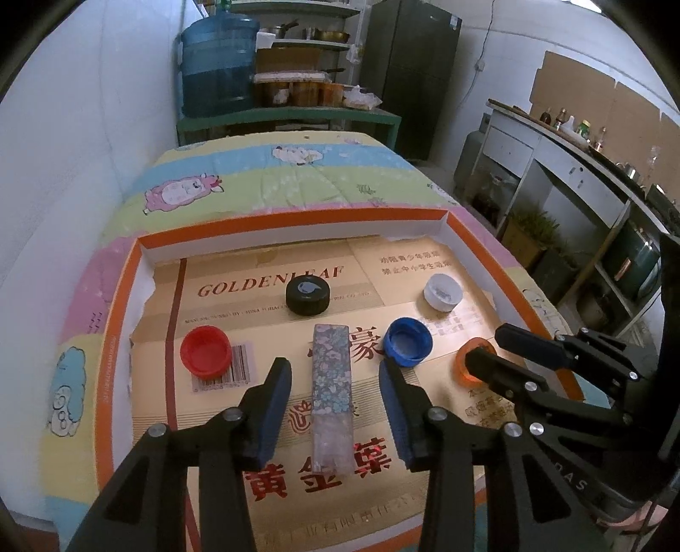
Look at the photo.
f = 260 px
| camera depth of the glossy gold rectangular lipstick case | Not in view |
| floral block pixel | (330, 382) |
